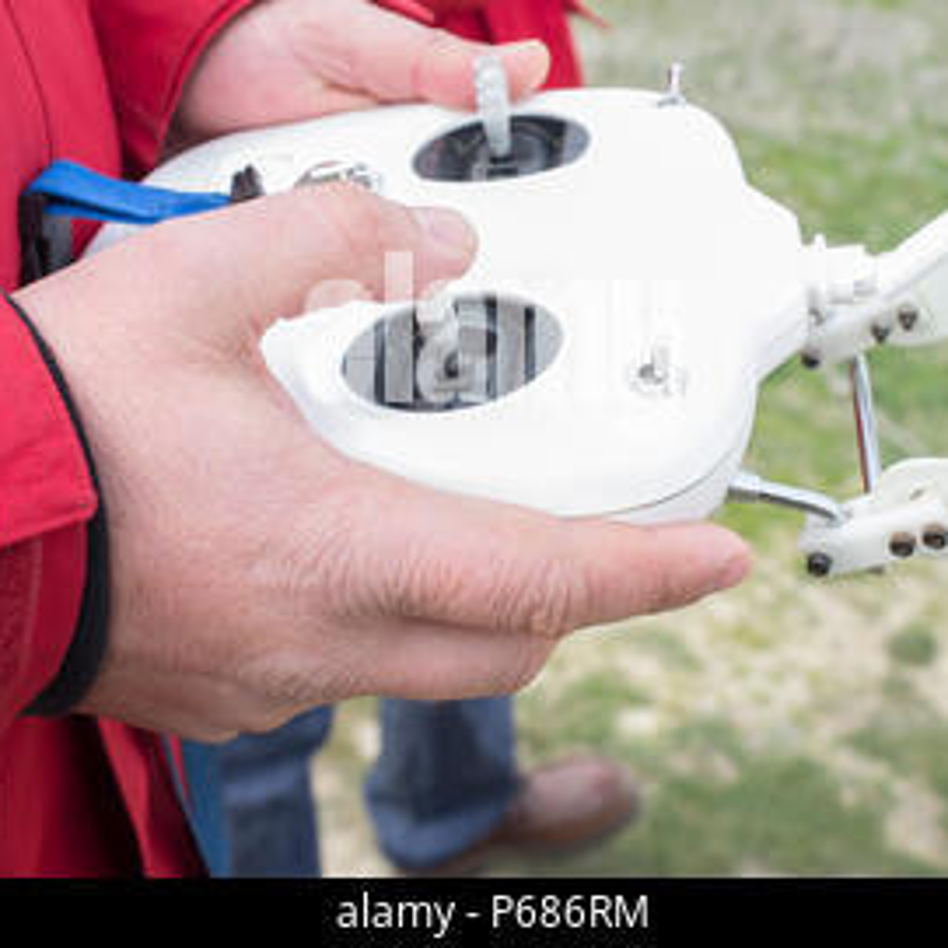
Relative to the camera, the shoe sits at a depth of 173.3 cm.
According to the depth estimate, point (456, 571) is 79.8 cm from the camera.
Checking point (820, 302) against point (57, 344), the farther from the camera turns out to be point (820, 302).
